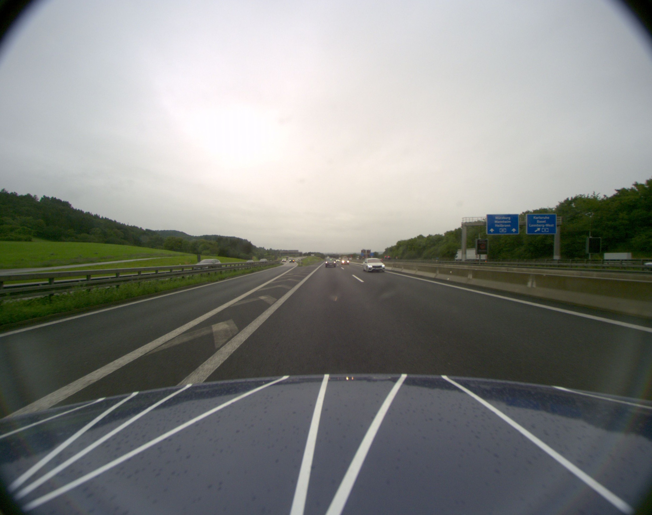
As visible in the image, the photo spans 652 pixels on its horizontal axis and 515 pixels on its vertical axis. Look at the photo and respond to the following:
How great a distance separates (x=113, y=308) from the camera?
29.0ft

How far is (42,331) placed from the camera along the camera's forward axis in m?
5.91

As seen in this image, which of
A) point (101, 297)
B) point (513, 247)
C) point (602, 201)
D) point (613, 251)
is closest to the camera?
point (101, 297)

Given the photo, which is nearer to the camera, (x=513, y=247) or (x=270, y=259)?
(x=270, y=259)

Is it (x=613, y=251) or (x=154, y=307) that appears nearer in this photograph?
(x=154, y=307)

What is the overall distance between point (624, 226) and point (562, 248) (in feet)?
25.4

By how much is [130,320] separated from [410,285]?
12.2m

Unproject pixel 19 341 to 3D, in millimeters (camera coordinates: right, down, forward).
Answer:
(-6999, 1844, 5214)

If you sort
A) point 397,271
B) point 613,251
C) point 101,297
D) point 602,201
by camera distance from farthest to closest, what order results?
point 602,201 → point 613,251 → point 397,271 → point 101,297

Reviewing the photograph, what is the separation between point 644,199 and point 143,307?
208 ft

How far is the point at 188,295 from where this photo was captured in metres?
11.2

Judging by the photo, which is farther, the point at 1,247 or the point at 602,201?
the point at 1,247

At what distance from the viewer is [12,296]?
22.1ft

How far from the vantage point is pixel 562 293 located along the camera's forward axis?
6980 mm

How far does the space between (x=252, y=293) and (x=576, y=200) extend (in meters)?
62.2

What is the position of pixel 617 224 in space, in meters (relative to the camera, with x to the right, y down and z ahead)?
(44.87, -5.51, 35.44)

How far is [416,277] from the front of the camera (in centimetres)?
1739

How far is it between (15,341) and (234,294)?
22.3 ft

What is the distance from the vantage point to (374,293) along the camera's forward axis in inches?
410

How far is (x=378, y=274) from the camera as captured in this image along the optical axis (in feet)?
67.5

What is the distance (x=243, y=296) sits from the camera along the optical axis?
10.8 m

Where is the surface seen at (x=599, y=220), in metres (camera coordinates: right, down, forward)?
(46.62, -6.82, 39.24)

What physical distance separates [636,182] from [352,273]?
5135 centimetres
